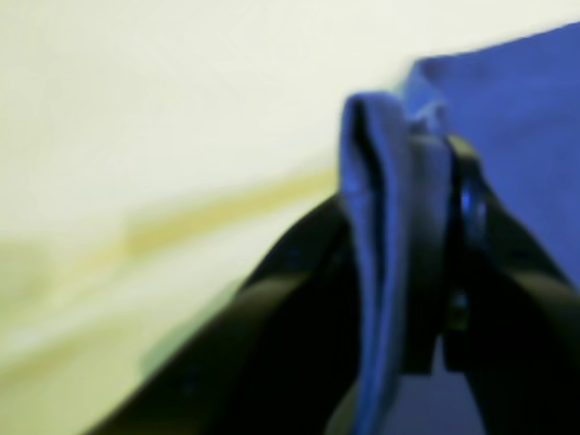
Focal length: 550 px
Query: Out of the spot at pixel (31,269) and the spot at pixel (69,59), which is closer in?
Result: the spot at pixel (31,269)
Query: Check whether the distance from the camera to the spot at pixel (495,38) is below 20 inches. Yes or no?
Result: yes
Query: Is the spot at pixel (498,1) nearer to the camera than the spot at pixel (237,189), or the other way round?
Result: the spot at pixel (237,189)
Query: Roughly how far is the spot at pixel (69,59) from the spot at pixel (498,1) in the actual scene (inches)?
Result: 8.3 inches
Query: How far does the camera sit from the spot at pixel (15,302) (inches)?
Result: 7.7 inches
Query: Compute the depth of the spot at pixel (72,151) in camera coordinates. Measure in inches.
Result: 8.7 inches
